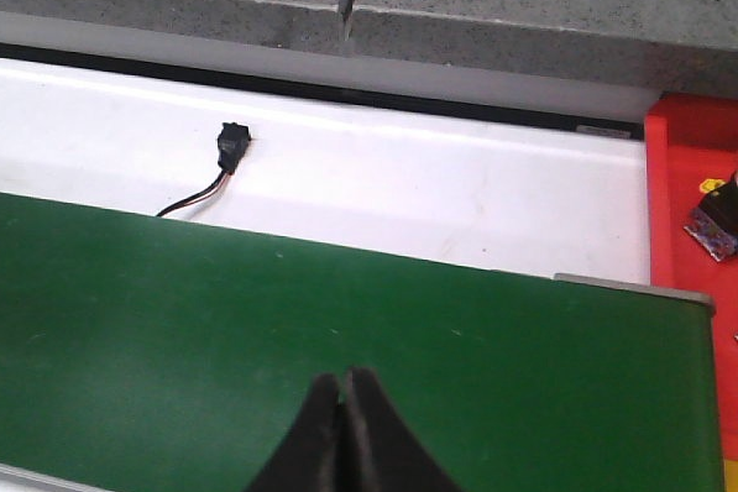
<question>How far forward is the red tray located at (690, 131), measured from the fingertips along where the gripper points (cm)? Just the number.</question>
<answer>33.6</answer>
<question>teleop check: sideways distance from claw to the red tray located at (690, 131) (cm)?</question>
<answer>right: 24.0</answer>
